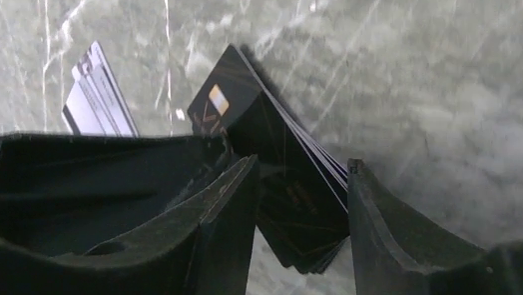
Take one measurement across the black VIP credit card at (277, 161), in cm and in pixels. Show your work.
True size ~ 9.0 cm
Edge pixels: (215, 67), (336, 250)
Apparent size = sqrt((336 - 215)**2 + (250 - 67)**2) = 219 px
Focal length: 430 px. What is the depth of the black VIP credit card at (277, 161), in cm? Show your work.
Depth = focal length * true size / apparent size = 430 * 9.0 / 219 = 17.7 cm
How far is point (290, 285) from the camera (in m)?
0.200
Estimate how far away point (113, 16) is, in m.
0.231
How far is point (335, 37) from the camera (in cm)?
14.2
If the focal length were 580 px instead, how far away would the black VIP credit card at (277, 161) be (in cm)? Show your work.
Depth = focal length * true size / apparent size = 580 * 9.0 / 219 = 23.8 cm
